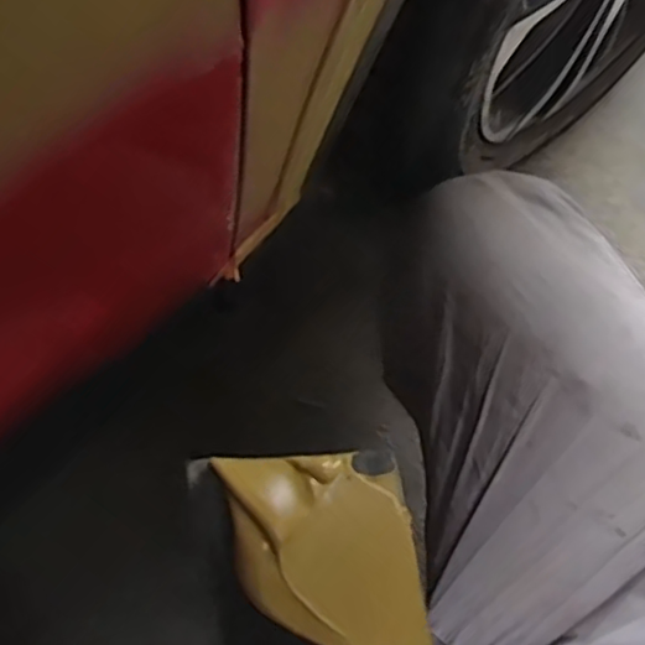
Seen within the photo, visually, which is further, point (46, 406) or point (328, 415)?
point (328, 415)

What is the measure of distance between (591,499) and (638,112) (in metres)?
0.569

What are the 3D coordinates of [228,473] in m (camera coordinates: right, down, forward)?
(-0.032, 0.052, 0.261)

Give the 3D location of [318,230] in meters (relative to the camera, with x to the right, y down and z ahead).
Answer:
(-0.003, -0.099, 0.853)

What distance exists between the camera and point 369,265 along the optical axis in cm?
86.3

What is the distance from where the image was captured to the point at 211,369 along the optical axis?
0.761 m

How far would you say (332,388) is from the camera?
815 mm

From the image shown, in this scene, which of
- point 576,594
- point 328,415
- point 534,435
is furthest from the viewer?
point 328,415

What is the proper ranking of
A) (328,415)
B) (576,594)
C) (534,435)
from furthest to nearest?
1. (328,415)
2. (534,435)
3. (576,594)

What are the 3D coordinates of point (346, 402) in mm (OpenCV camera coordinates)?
(26, 87, 814)

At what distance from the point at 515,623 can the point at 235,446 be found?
1.232 feet

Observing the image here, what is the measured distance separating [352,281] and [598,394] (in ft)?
1.389

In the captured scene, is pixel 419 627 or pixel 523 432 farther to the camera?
pixel 523 432

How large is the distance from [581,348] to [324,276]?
40.8 cm

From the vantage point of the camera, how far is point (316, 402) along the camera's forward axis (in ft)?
2.626

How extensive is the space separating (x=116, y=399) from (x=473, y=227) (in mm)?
355

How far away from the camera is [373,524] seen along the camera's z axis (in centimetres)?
26.5

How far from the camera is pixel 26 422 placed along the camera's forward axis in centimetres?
64.6

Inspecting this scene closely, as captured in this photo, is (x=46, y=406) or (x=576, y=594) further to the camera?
(x=46, y=406)

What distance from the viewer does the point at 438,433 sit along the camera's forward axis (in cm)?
53.4

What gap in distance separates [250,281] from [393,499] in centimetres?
57.0

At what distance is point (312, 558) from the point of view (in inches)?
10.10

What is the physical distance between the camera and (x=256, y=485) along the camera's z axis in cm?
26.1
